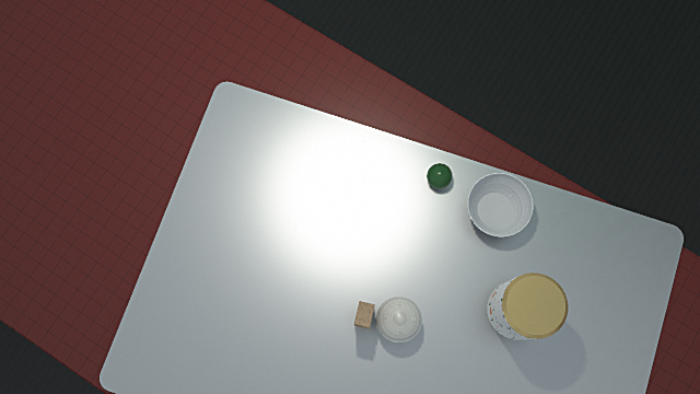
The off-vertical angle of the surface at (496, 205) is 90 deg.
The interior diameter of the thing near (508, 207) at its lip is 8cm.
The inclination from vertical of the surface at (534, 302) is 90 deg.
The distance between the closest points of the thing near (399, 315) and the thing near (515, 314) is 9cm.
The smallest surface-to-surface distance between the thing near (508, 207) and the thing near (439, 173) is 3cm.
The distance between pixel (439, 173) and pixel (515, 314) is 21cm.
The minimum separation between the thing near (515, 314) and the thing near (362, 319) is 14cm.
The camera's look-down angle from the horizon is 78 deg.
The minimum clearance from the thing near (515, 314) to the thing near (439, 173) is 14cm.
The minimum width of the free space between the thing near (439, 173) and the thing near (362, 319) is 17cm.
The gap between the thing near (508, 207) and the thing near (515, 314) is 5cm.
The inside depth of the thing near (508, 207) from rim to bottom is 4cm.
